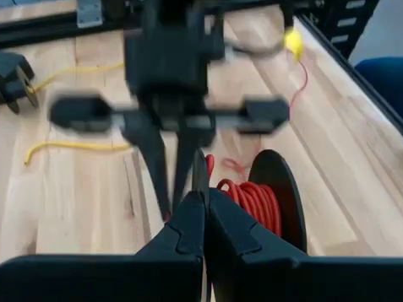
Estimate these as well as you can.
From the camera's viewpoint, the closer of pixel (33,114) and pixel (155,206) is pixel (155,206).
The nearer to the camera, of pixel (238,117) and pixel (317,17), is pixel (238,117).
As far as I can tell, pixel (374,152) is 382 millimeters from the camera.
